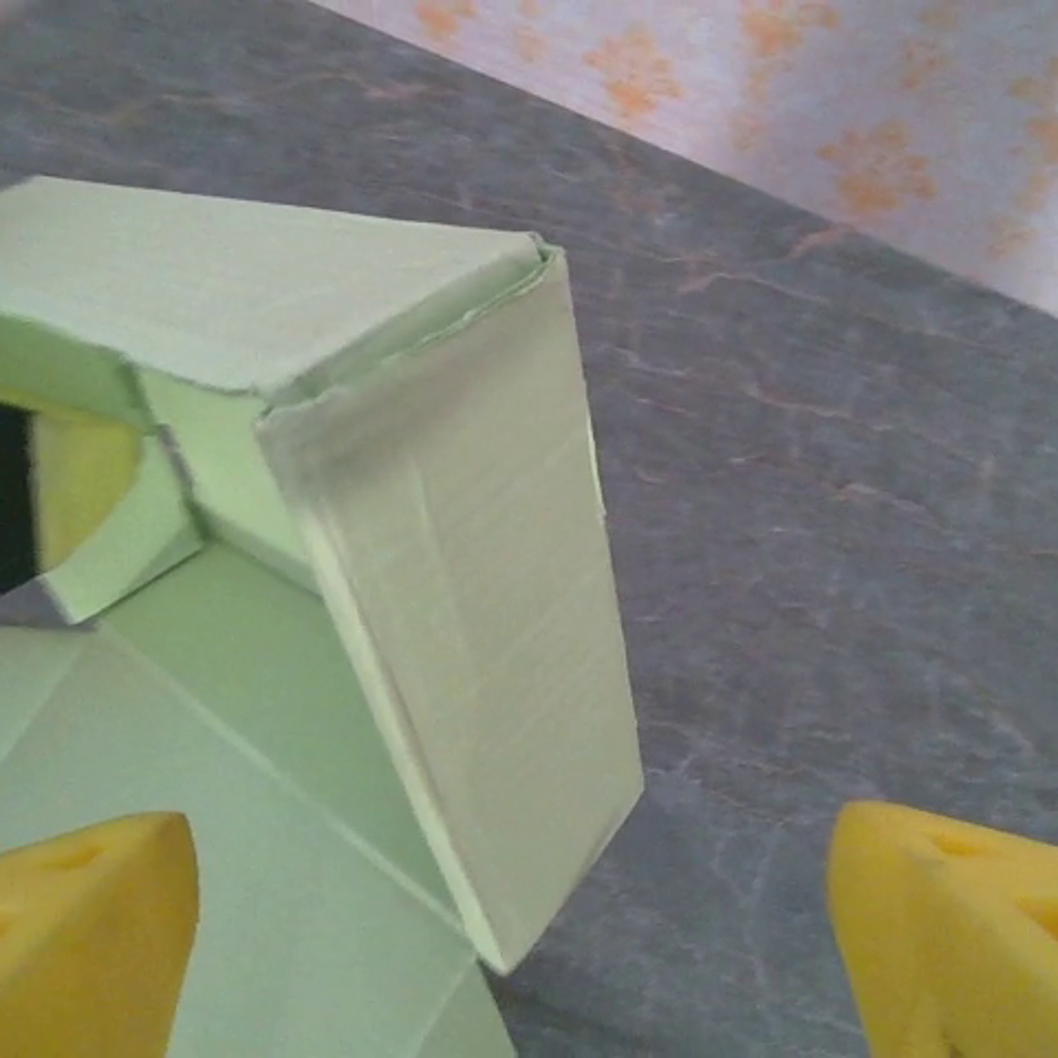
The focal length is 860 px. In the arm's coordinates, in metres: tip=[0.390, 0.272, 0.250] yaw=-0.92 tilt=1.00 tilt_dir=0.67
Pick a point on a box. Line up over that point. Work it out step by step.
Box: at (455, 596)
Where the gripper would land: (515, 895)
Offset right in the picture: about -0.006 m
Offset up in the picture: about 0.026 m
Picture right, in the arm's axes = (cos(yaw), sin(yaw)) = (cos(-0.92), sin(-0.92)) = (0.606, -0.796)
Picture up, in the arm's axes = (-sin(yaw), cos(yaw)) = (0.796, 0.606)
Move = offset right * picture right + offset up * picture up = -0.006 * (0.606, -0.796) + 0.026 * (0.796, 0.606) = (0.017, 0.021) m
Target = tip + move = (0.390, 0.272) + (0.017, 0.021) = (0.407, 0.293) m
Distance to move = sqrt(0.017^2 + 0.021^2) = 0.027 m
Lined up before the move (within 0.02 m)? 0.027 >= 0.02, so no
